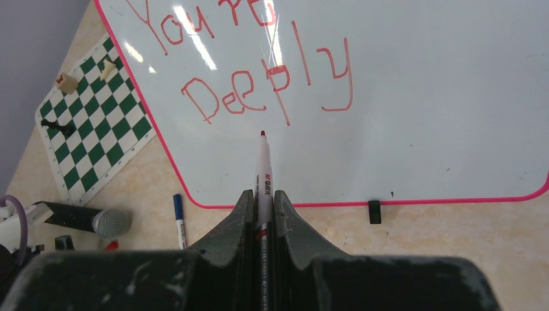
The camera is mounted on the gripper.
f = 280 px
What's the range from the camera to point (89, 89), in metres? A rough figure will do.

It's roughly 0.61 metres from the lens.

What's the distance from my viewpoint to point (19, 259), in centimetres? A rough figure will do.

It's roughly 35 centimetres from the lens.

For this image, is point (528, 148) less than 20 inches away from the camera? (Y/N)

Y.

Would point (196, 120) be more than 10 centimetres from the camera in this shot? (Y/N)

Y.

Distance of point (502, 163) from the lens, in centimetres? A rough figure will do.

Its depth is about 27 centimetres.

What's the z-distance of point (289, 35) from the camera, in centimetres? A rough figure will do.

Somewhere near 25 centimetres.

